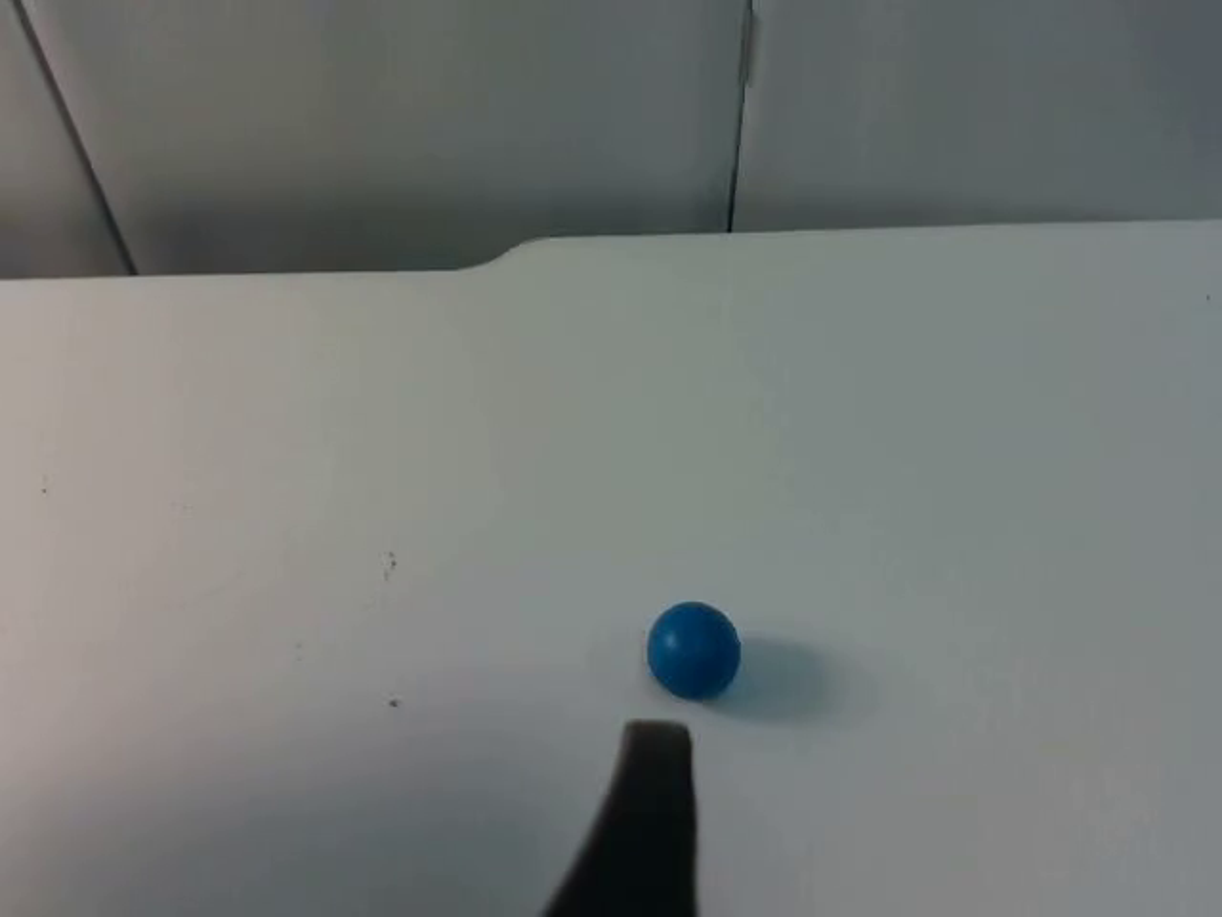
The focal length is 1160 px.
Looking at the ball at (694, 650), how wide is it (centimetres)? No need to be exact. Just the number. 4
